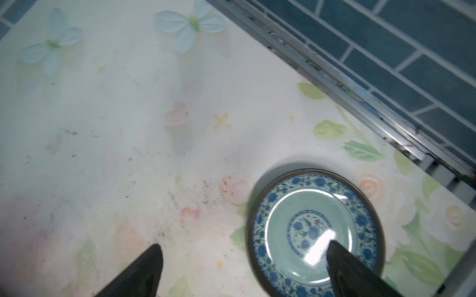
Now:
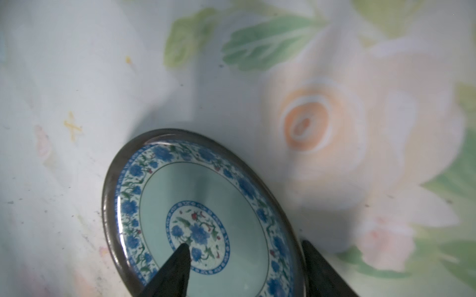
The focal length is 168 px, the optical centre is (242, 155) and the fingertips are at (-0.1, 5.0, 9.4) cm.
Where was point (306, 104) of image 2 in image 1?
[371, 180]
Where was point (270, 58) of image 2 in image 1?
[362, 157]
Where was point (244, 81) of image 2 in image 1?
[349, 159]
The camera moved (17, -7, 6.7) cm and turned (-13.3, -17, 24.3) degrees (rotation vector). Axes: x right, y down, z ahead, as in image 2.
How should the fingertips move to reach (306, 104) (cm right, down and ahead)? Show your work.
Same point in image 1: (371, 180)
Lens distortion: small
Without the rotation = (371, 180) rotated by (13.3, 17, -24.3) degrees = (473, 52)
Shift in x = 473 - 306 = 167 px
Pixels from centre = 473 - 242 = 231 px
Depth = (focal length * move right - pixels from centre * move ahead) / shift = (168 * 17 - 231 * 6.7) / 167 = (2856 - 1547.7) / 167 = 1308.3 / 167 = 7.8 cm
Right of the camera ~ 3.0 cm
Down from the camera ~ -2.2 cm
Offset = (right, down, depth) - fingertips = (3.0, -2.2, 7.8) - (-0.1, 5.0, 9.4) = (3.1, -7.2, -1.6) cm
Is that point where the fingertips would close? no
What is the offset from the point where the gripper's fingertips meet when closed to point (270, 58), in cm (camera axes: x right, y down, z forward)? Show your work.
Same point in image 1: (362, 157)
Lens distortion: small
Without the rotation = (362, 157) rotated by (13.3, 17, -24.3) degrees = (449, 27)
Shift in x = 449 - 270 = 179 px
Pixels from centre = 449 - 242 = 207 px
Depth = (focal length * move right - pixels from centre * move ahead) / shift = (168 * 17 - 207 * 6.7) / 179 = (2856 - 1386.9) / 179 = 1469.1 / 179 = 8.2 cm
Right of the camera ~ 1.4 cm
Down from the camera ~ -4.4 cm
Offset = (right, down, depth) - fingertips = (1.4, -4.4, 8.2) - (-0.1, 5.0, 9.4) = (1.5, -9.4, -1.2) cm
Is that point where the fingertips would close? no
